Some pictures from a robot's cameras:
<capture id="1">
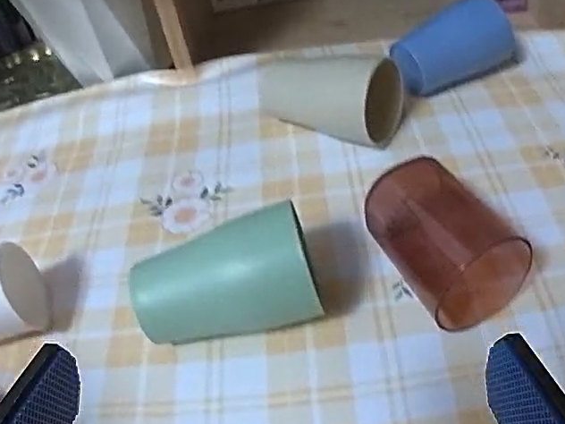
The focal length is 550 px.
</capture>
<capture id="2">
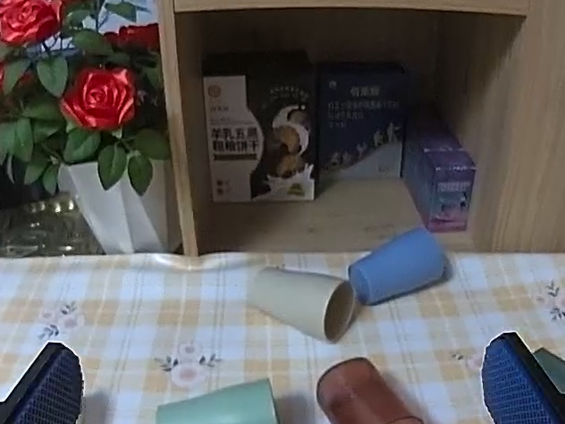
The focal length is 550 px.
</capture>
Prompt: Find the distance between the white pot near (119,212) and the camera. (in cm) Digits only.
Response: 70.4

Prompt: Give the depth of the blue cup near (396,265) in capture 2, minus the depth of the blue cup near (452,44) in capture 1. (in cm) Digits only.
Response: 19.5

